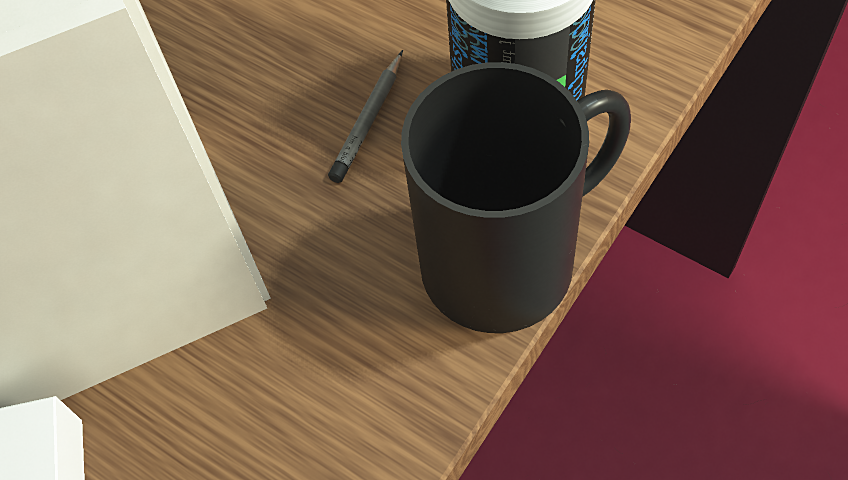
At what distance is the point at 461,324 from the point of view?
19.68 inches

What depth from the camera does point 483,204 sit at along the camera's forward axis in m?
0.529

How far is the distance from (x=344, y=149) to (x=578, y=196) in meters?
0.162

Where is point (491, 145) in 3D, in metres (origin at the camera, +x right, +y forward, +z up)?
(0.032, 0.487, 0.045)

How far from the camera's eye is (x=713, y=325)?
1.398 meters

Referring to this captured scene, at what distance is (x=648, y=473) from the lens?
4.290 feet

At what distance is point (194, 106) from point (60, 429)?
201 mm

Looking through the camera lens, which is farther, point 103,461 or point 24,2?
point 103,461

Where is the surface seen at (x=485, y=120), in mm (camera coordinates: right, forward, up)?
(28, 469, 54)

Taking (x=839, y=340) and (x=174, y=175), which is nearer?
(x=174, y=175)

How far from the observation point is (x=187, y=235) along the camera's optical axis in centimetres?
43.3

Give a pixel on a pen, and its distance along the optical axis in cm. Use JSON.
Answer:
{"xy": [364, 122], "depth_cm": 55.4}

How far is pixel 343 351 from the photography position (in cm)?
49.9

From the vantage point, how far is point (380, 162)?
55.0 centimetres

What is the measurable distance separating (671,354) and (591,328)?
11.1 centimetres

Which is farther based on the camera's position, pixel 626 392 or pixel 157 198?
pixel 626 392

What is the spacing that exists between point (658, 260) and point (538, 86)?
1.056 metres

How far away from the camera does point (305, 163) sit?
1.815ft
